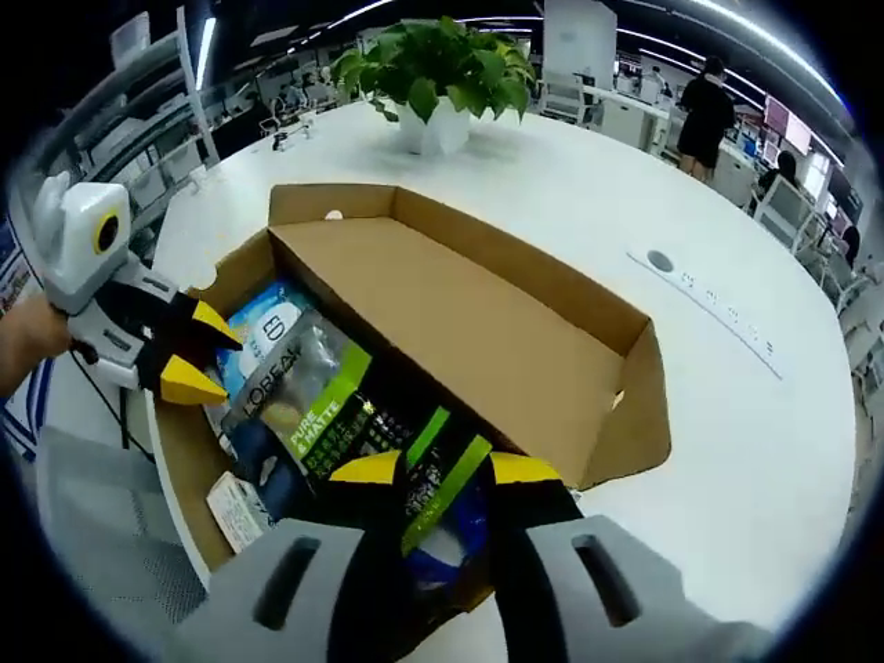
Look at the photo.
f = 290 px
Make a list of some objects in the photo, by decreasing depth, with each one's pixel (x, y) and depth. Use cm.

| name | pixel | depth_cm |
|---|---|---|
| white office chair | [562, 95] | 209.2 |
| blue packet | [270, 315] | 22.6 |
| cardboard box | [568, 373] | 15.8 |
| blue packet | [261, 462] | 13.8 |
| small white box | [235, 504] | 10.6 |
| blue packet | [438, 561] | 10.3 |

